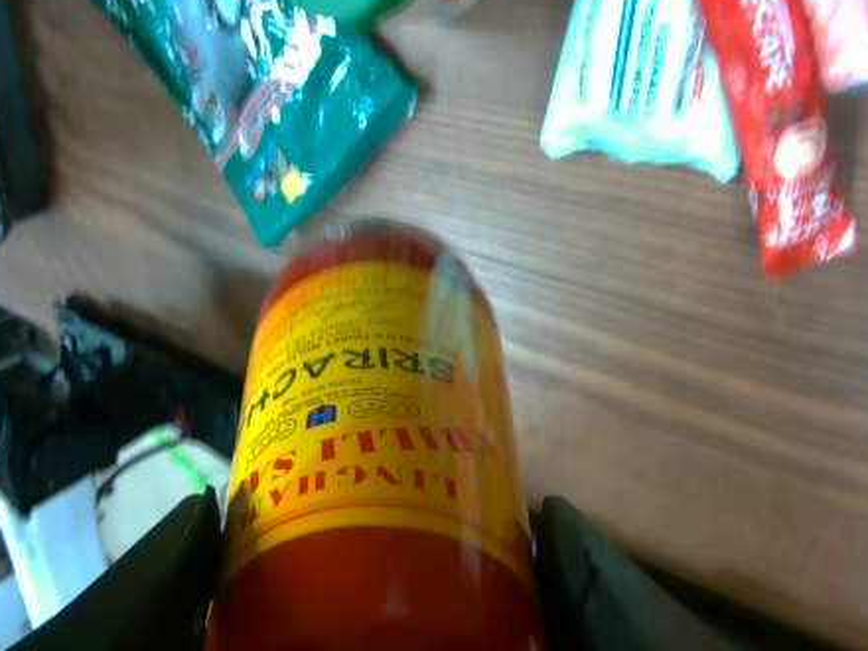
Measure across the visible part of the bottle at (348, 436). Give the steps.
Actual size ≈ 4.1 cm
Opposite edges: (239, 436), (513, 436)
Size in pixels = 513 - 239 = 274 px
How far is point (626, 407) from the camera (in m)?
0.322
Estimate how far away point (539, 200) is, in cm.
30.7
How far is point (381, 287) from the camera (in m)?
0.107
